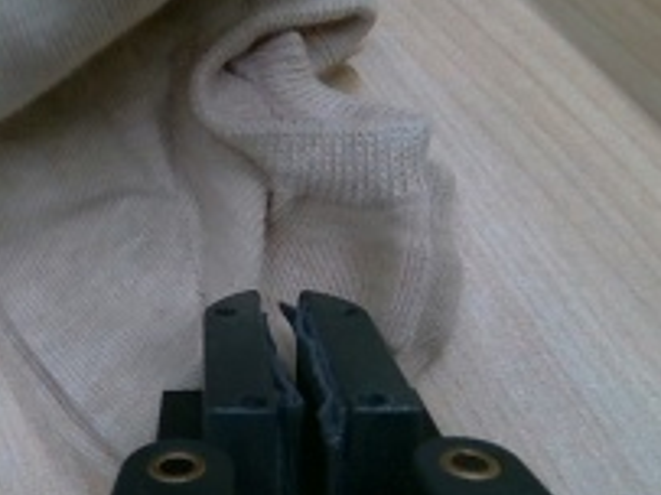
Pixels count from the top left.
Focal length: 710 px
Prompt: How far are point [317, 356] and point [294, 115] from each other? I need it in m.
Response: about 0.051 m

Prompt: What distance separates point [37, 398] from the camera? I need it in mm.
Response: about 110 mm

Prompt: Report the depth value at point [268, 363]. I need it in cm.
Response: about 7.1 cm

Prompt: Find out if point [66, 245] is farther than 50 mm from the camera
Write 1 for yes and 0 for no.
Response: 1

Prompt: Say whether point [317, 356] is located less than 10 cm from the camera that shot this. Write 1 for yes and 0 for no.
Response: 1

